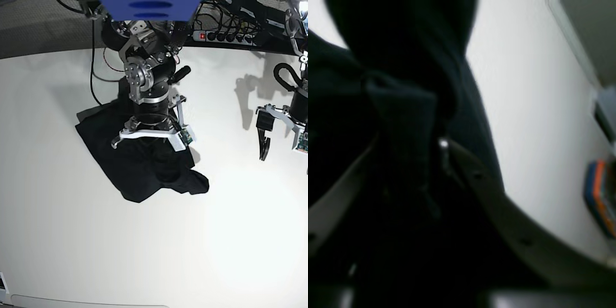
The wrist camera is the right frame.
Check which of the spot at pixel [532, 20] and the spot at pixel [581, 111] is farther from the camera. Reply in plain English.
The spot at pixel [581, 111] is the more distant one.
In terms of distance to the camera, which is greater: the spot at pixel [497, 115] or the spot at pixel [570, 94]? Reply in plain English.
Farther: the spot at pixel [570, 94]
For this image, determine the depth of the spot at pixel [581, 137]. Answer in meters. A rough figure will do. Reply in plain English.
About 0.60 m.
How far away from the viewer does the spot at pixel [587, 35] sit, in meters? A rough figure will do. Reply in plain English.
0.60 m from the camera.
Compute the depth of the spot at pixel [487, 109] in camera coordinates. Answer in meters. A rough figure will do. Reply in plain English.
Depth: 0.33 m.
